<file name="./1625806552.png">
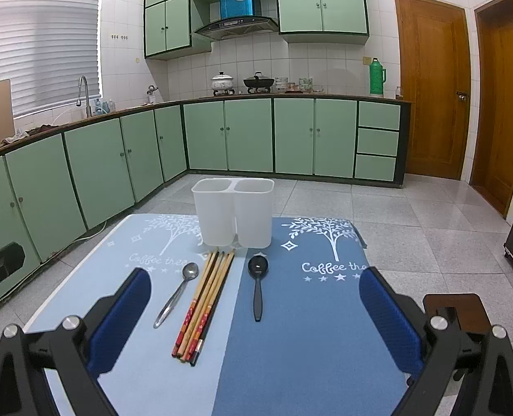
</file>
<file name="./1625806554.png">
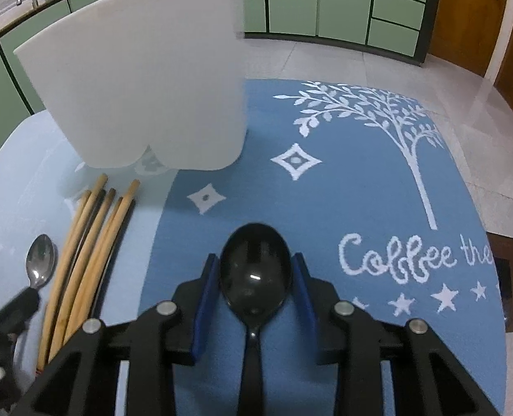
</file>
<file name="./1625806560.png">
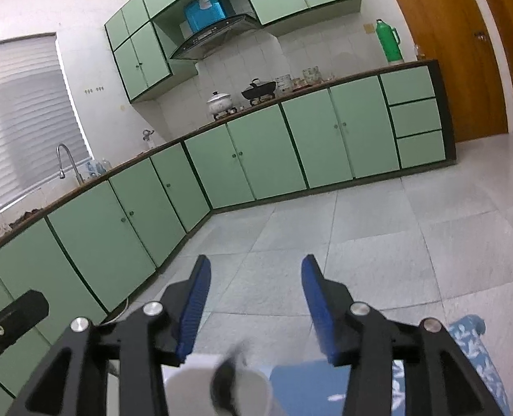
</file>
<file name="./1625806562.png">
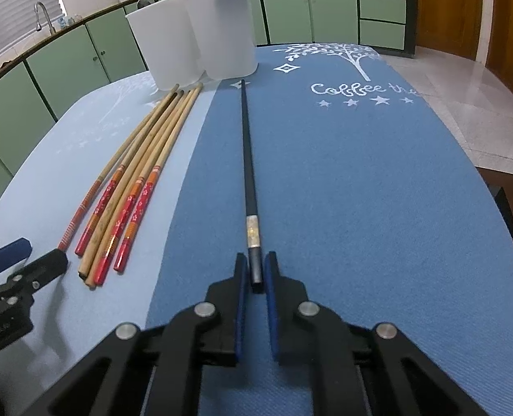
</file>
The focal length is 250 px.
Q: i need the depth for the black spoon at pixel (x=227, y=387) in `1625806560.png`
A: Around 11.8cm
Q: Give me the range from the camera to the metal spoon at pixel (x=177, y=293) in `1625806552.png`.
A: Around 38.4cm
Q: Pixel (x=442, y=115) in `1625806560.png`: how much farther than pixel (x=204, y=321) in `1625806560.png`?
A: Around 22.3cm
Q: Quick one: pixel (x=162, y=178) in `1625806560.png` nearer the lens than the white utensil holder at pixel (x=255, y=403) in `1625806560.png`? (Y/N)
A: N
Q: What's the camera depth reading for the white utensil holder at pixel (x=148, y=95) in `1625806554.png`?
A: Around 11.9cm
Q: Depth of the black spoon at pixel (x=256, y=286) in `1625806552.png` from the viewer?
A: Around 39.9cm
